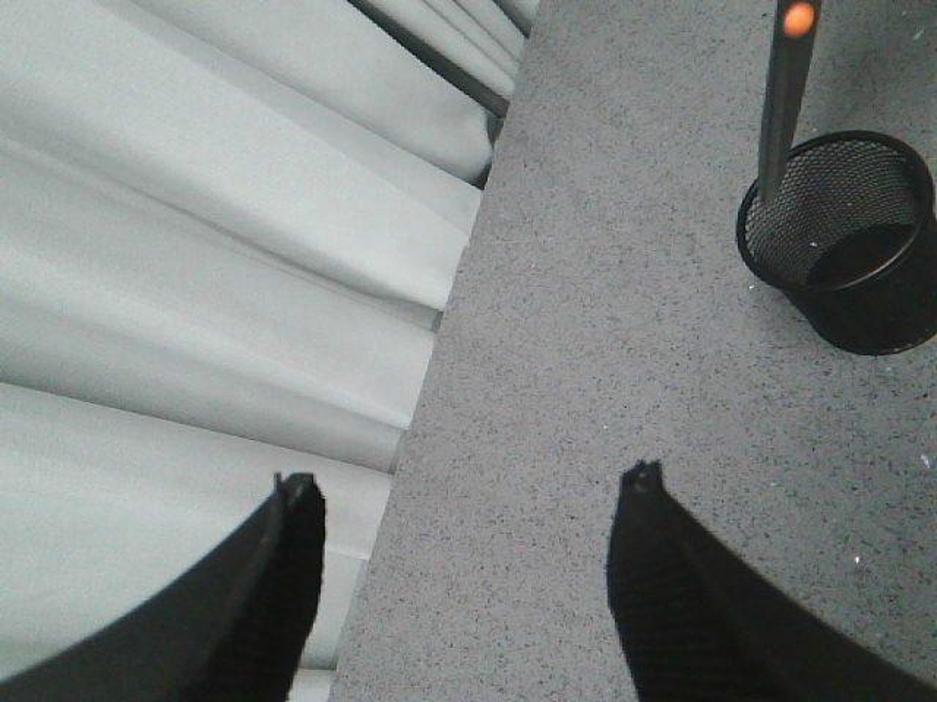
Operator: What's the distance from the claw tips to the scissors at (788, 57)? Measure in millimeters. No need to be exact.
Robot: 218 millimetres
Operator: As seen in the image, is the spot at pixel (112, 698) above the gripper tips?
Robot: no
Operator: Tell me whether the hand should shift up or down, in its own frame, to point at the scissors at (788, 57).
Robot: up
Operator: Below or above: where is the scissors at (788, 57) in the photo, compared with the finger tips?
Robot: above
